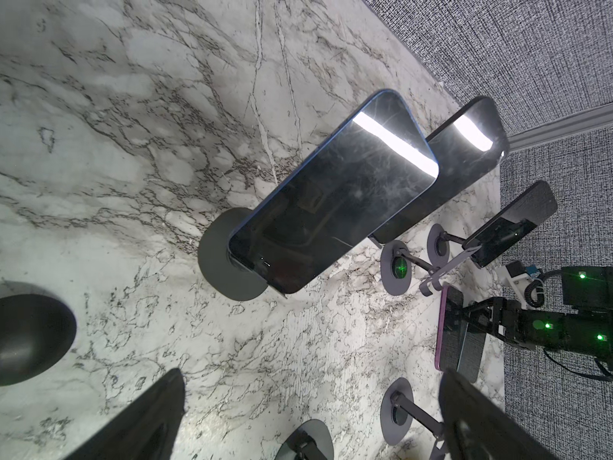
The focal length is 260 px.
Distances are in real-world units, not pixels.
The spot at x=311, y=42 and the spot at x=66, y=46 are 24.7 cm apart.
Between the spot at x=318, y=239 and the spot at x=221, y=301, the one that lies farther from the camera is the spot at x=221, y=301.
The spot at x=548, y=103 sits 63.1 cm from the camera.
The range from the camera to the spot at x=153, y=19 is 21.8 cm.
